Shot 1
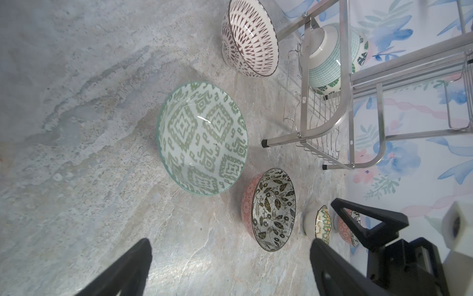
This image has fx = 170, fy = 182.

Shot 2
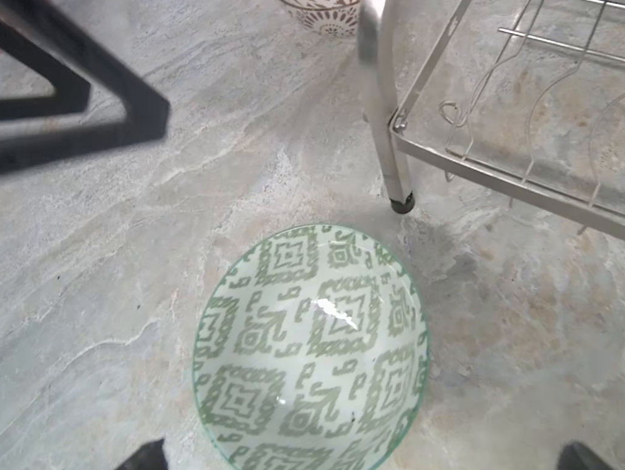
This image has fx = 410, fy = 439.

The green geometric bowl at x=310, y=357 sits 6 in from the gripper's fingertips.
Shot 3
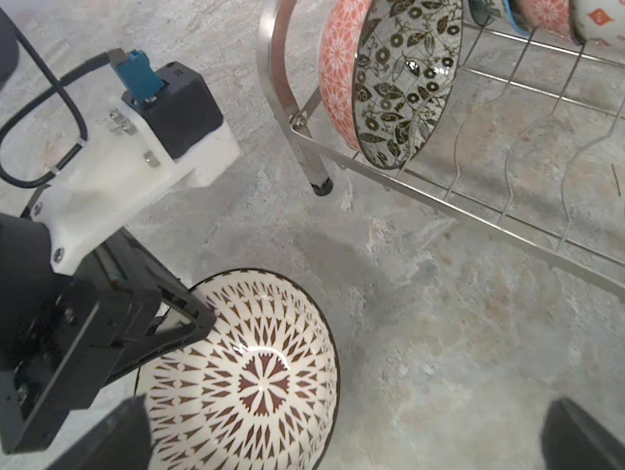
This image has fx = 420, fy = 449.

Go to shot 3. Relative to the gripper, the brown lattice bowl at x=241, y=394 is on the left.
